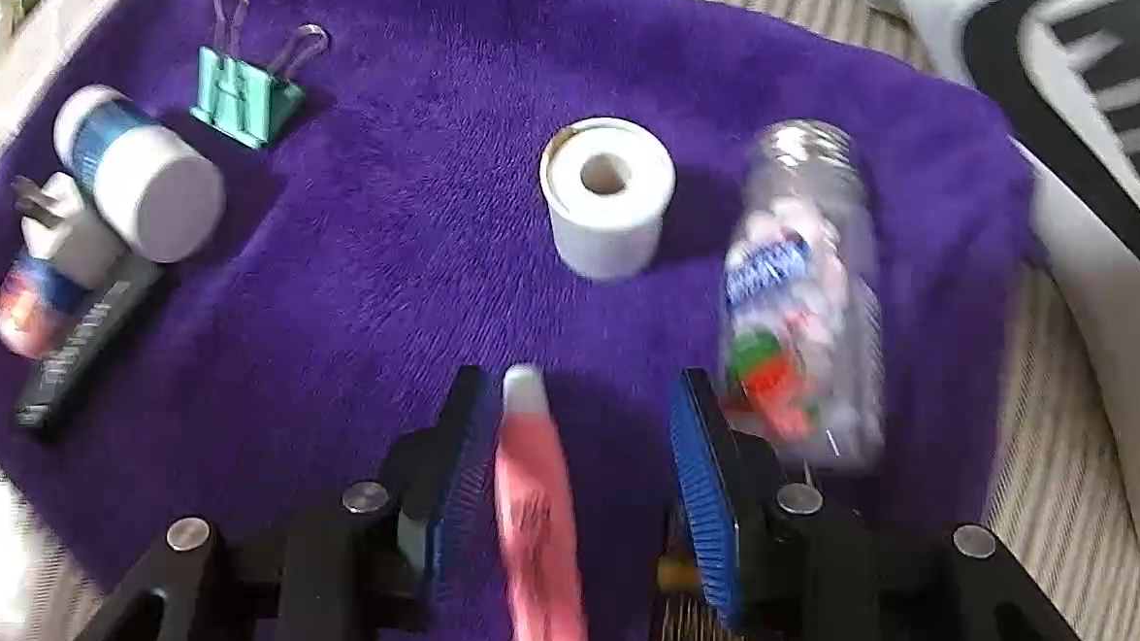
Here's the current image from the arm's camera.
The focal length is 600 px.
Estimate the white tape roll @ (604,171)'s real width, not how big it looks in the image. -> 1.1 in
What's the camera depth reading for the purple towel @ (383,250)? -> 6.3 in
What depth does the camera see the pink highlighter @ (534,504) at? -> 4.7 in
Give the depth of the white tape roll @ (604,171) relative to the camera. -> 5.5 in
